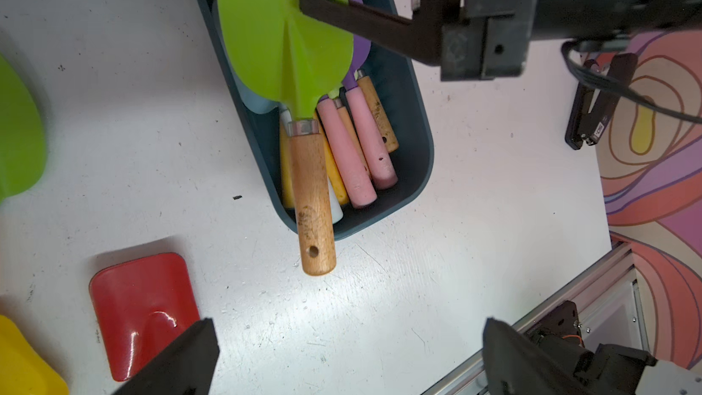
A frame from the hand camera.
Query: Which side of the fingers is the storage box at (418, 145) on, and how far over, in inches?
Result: right by 2.8 inches
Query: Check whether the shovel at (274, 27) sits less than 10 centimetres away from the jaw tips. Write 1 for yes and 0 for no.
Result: 0
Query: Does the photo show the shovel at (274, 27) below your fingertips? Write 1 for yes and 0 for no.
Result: 0
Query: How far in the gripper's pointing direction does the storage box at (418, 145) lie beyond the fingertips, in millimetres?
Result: 207 millimetres
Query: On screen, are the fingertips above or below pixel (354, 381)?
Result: above
